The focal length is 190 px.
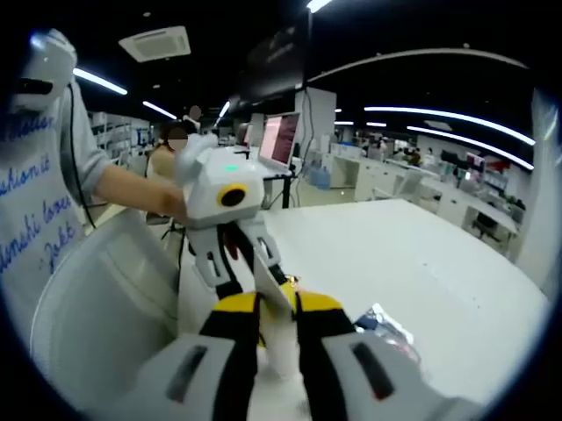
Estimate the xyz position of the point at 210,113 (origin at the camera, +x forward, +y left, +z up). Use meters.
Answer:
(4.486, 1.962, 2.745)

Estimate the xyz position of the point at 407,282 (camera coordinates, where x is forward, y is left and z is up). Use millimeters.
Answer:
(327, -298, -171)

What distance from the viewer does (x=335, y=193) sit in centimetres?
348.2

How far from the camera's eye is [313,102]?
412.2cm

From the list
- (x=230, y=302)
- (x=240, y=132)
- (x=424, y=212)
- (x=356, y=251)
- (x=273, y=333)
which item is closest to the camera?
(x=230, y=302)

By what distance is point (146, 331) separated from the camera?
0.18 metres

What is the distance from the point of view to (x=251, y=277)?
1.165ft

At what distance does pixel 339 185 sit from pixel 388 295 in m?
3.71

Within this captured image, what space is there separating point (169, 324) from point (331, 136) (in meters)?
4.34

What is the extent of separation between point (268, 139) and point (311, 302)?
86.5 cm

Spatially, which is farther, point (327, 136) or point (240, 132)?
point (327, 136)

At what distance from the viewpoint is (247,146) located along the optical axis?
152.2 cm

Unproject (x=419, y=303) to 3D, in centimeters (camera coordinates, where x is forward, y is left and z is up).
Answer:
(26.3, -29.3, -19.6)

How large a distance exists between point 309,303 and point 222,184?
10.7 centimetres

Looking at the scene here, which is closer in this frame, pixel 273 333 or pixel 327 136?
pixel 273 333

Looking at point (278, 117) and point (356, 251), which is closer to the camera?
point (356, 251)

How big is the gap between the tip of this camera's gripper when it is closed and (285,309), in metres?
0.03

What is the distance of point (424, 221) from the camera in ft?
2.18

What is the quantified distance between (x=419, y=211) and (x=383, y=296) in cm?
74.6

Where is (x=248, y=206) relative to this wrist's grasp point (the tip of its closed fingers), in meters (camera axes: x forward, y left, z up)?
(0.052, 0.041, 0.058)

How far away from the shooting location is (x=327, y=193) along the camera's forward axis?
3.45 m

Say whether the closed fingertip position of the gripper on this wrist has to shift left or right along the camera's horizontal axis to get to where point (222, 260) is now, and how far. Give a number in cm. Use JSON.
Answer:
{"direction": "left", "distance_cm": 6.6}

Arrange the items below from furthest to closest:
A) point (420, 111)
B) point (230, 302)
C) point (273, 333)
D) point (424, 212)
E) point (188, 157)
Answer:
1. point (420, 111)
2. point (424, 212)
3. point (188, 157)
4. point (273, 333)
5. point (230, 302)

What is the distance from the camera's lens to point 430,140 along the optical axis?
3.31m

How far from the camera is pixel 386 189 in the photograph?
2.30 meters

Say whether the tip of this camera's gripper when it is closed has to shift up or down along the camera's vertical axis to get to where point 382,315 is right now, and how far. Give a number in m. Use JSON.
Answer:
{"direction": "down", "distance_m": 0.138}
